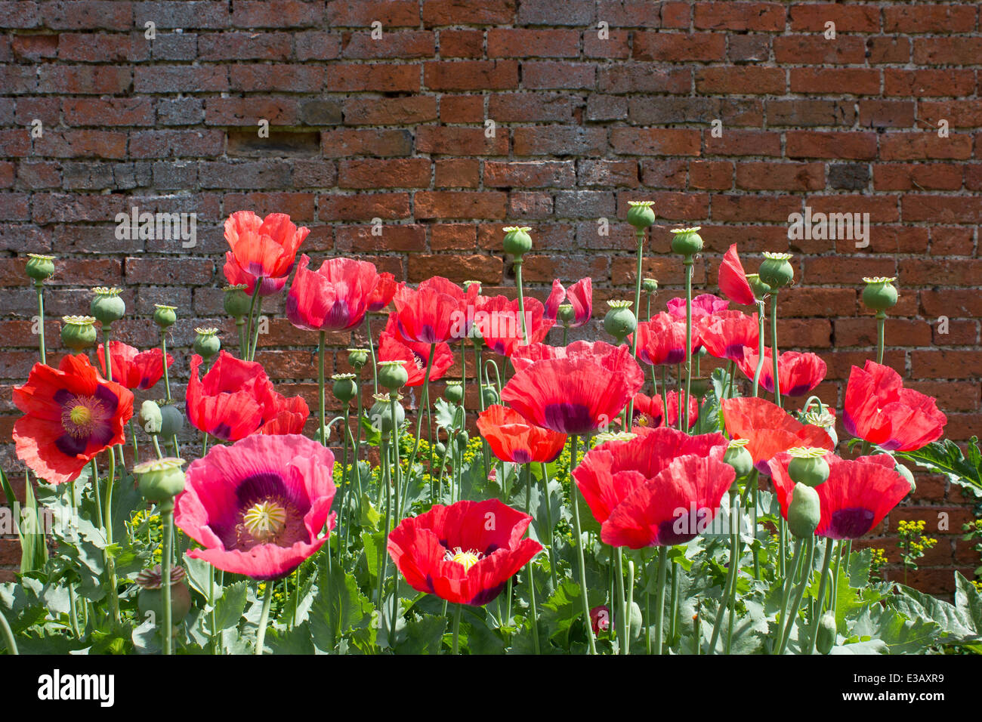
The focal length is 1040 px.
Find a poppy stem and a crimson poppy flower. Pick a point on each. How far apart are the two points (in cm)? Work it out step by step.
Poppy stem: pixel (579, 544), depth ≈ 74.8 cm
Crimson poppy flower: pixel (258, 505), depth ≈ 70.7 cm
Offset across the image ≈ 22.4 cm
Depth offset = 74.8 − 70.7 = 4.1 cm
Straight-line distance = √(offset across the image² + depth offset²) = √(22.4² + 4.1²) = 22.8 cm
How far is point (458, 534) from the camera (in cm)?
79.7
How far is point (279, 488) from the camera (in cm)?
70.8
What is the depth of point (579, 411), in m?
0.78
